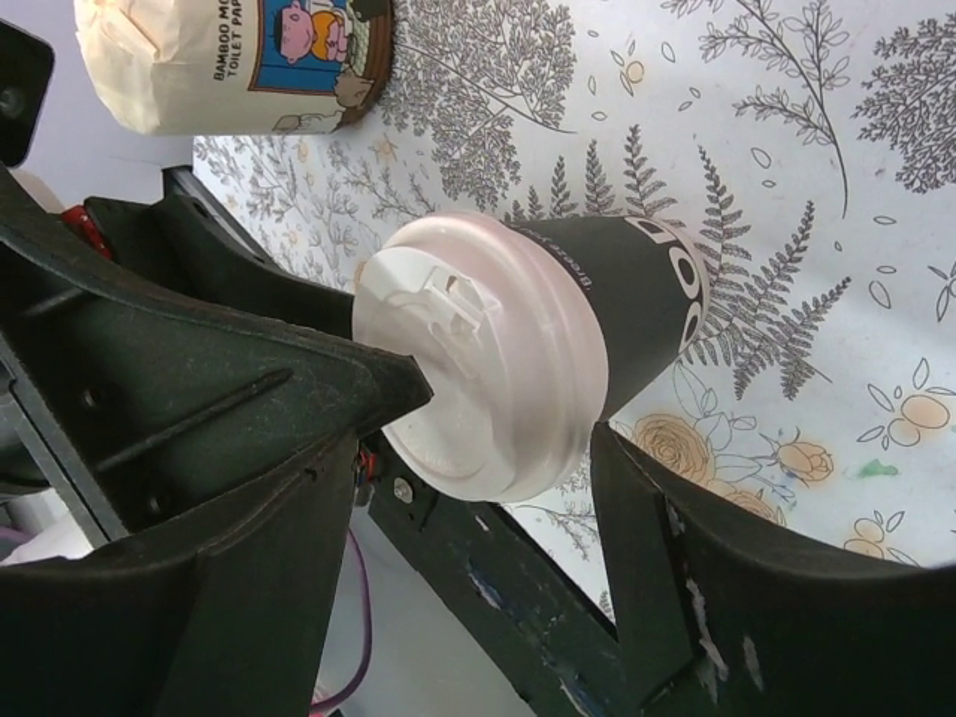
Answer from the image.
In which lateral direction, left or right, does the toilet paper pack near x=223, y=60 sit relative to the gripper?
left
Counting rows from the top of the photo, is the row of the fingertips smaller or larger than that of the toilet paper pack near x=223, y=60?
larger
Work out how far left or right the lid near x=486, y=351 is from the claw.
right by 0.3 cm
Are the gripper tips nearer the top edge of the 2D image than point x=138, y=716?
yes
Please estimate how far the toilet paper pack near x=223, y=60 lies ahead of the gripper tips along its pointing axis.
17.4 cm
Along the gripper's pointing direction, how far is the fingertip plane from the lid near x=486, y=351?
1.4 cm
